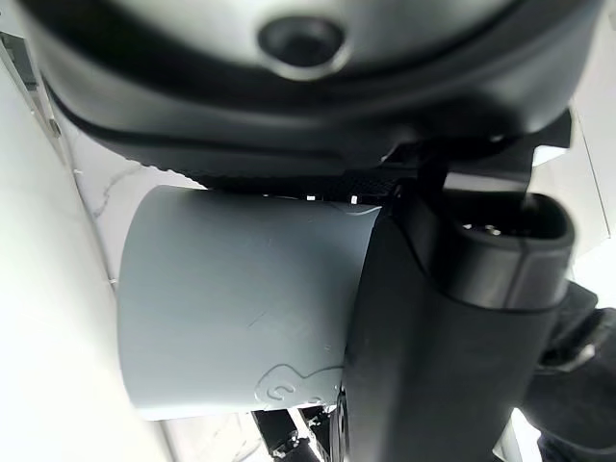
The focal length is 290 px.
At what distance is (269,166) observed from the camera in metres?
0.06

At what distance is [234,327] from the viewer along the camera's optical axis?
0.08 m

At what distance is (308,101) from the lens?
0.159 ft

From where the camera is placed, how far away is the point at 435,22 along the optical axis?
1.62 inches

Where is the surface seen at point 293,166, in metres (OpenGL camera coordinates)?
(-0.006, 0.017, -0.063)

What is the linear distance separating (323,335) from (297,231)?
3.3cm

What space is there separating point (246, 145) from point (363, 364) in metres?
0.06

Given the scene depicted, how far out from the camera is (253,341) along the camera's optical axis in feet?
0.28

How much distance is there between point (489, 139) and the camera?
0.06 metres

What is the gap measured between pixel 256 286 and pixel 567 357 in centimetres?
9.2

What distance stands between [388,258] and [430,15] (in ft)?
0.14

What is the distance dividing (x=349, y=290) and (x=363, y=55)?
62mm

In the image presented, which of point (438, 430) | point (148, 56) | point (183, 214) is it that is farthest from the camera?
point (183, 214)

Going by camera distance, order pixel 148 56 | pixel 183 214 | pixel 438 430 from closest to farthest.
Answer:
pixel 148 56 → pixel 438 430 → pixel 183 214

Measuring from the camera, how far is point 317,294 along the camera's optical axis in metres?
0.09

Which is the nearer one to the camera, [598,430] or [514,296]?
[514,296]

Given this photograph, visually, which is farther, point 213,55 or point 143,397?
point 143,397

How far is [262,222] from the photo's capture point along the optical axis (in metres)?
0.09

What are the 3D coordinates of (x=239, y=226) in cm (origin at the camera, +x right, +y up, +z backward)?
(-2.5, 0.5, -8.9)

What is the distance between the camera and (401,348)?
0.06 metres

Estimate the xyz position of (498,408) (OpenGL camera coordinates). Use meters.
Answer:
(0.037, -0.035, -0.061)

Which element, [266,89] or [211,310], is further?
[211,310]

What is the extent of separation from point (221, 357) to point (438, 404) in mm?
58
